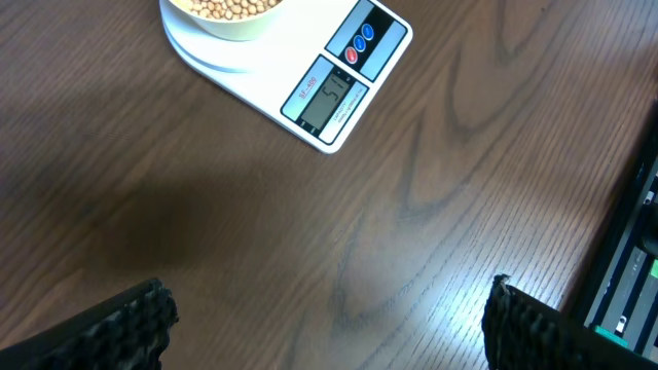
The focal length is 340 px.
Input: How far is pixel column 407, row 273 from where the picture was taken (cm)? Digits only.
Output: 29.7
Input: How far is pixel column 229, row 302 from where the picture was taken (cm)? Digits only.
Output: 28.6
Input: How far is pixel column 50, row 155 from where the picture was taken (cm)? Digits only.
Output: 30.0
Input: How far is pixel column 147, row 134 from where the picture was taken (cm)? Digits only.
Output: 30.7
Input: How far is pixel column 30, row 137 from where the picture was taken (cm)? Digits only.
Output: 30.2
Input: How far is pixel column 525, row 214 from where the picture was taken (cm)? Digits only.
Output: 31.1
